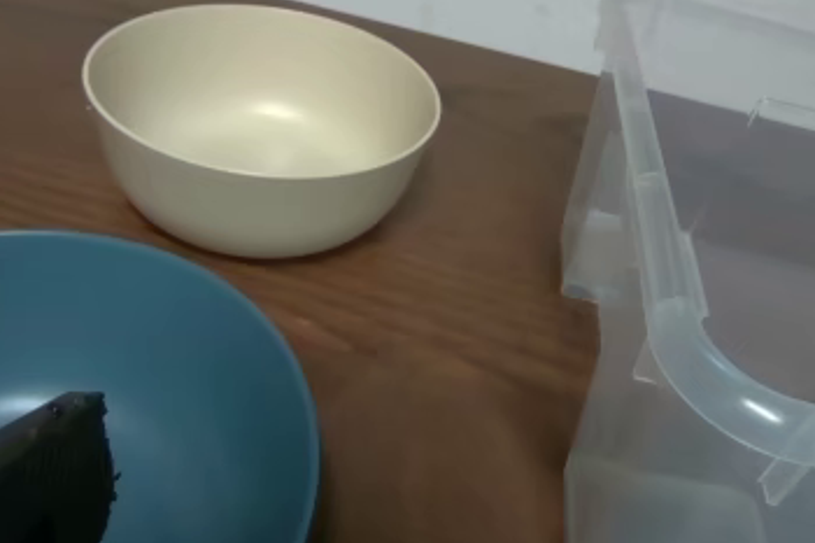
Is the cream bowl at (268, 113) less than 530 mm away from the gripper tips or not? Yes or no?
yes
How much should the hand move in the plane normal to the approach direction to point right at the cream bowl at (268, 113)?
left by 109 mm / down by 96 mm
